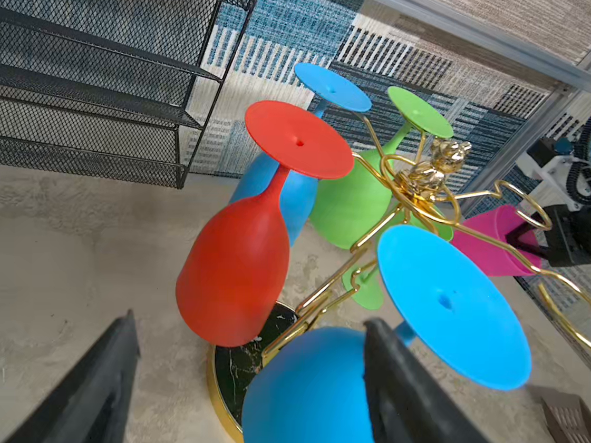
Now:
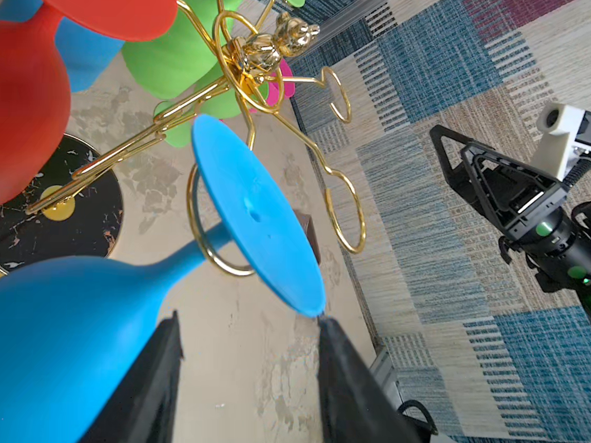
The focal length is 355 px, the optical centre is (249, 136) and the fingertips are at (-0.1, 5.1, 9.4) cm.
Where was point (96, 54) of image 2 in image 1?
[297, 218]
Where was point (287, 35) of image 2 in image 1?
[442, 156]
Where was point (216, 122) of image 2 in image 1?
[396, 227]
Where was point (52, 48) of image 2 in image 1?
[278, 208]
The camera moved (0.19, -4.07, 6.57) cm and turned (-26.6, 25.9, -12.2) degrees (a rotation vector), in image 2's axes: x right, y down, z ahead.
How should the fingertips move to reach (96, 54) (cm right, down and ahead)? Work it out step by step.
Same point in image 1: (297, 218)
Lens distortion: small
Without the rotation = (297, 218) rotated by (26.6, -25.9, 12.2) degrees = (129, 39)
Disparity in x = 129 - 96 = 33 px
Pixels from centre = 129 - 249 = -120 px
Depth = (focal length * move right - pixels from centre * move ahead) / disparity = (355 * 0.19 - (-120) * 6.57) / 33 = (67.45 - (-788.4)) / 33 = 855.85 / 33 = 25.9 cm
Right of the camera: about -11.1 cm
Down from the camera: about -5.6 cm
Offset = (right, down, depth) - fingertips = (-11.1, -5.6, 25.9) - (-0.1, 5.1, 9.4) = (-11.0, -10.7, 16.5) cm
Would closing now pinch that exact spot? no
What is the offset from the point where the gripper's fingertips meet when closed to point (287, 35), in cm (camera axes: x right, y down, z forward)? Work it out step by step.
Same point in image 1: (442, 156)
Lens distortion: small, but non-square pixels can throw off triangulation
Depth: about 20.3 cm
Right of the camera: about 2.1 cm
Down from the camera: about -5.4 cm
Offset = (right, down, depth) - fingertips = (2.1, -5.4, 20.3) - (-0.1, 5.1, 9.4) = (2.2, -10.5, 10.9) cm
Would closing now pinch that exact spot? no
